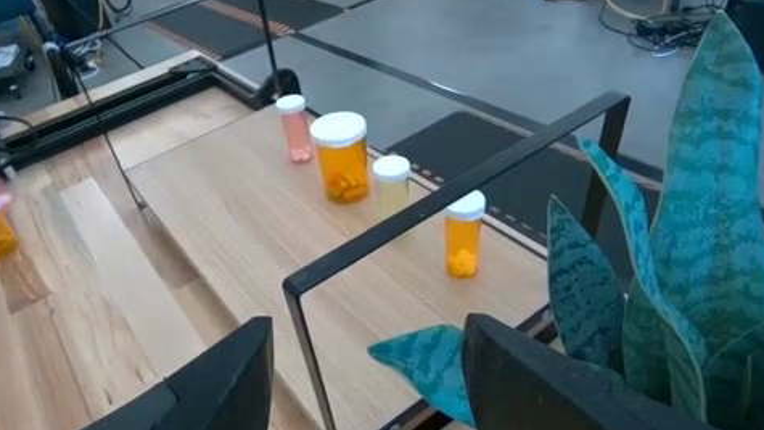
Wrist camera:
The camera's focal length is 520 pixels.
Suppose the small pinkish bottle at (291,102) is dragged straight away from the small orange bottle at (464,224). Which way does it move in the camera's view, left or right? left
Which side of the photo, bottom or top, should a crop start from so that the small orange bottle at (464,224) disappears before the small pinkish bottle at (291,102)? bottom
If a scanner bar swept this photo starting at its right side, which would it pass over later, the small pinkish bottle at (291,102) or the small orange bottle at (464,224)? the small pinkish bottle
